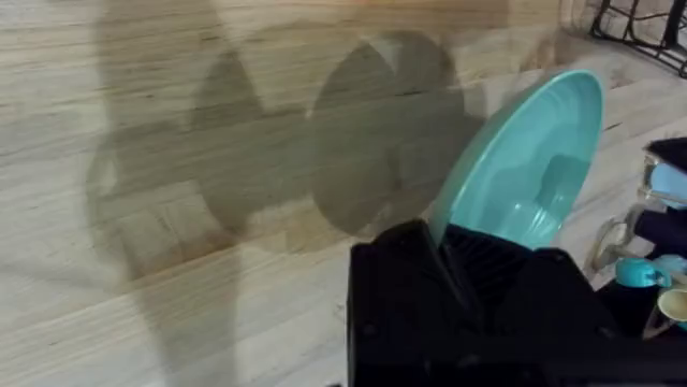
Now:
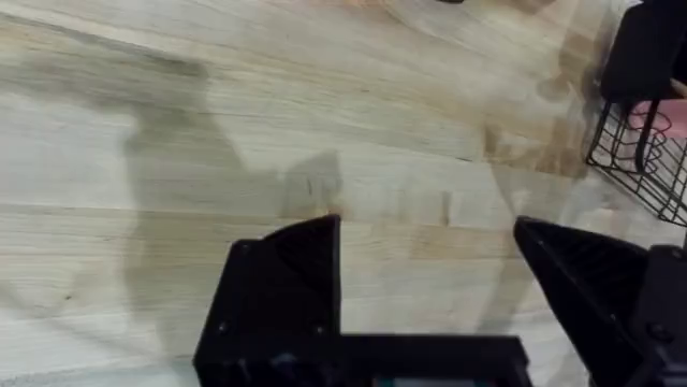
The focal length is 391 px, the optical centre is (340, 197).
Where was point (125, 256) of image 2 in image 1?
out of view
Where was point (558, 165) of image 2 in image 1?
[552, 53]
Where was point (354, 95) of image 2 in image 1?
[188, 53]
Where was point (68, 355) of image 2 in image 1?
out of view
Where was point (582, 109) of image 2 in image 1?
out of view
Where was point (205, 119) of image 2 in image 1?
out of view
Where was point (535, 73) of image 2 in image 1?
out of view
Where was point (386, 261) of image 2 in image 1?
[319, 266]
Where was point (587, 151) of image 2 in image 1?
[593, 17]
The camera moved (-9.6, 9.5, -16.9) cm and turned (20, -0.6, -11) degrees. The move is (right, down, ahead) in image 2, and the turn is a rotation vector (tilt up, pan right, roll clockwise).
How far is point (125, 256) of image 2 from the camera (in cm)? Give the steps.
In image 1: out of view, so can't triangulate
Estimated depth ~ 34.0 cm
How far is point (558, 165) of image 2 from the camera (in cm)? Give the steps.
In image 1: (552, 53)
Lens distortion: small
Corrected for the turn = (552, 53) rotated by (-20, 0.6, 11) degrees = (557, 235)
Parallax in y = 235 - 165 = 70 px
Pixels from centre = 235 - 197 = 38 px
Depth = (focal length * move down - pixels from centre * move ahead) / parallax = (391 * 9.5 - 38 * (-16.9)) / 70 = (3714.5 - (-642.2)) / 70 = 4356.7 / 70 = 62.2 cm
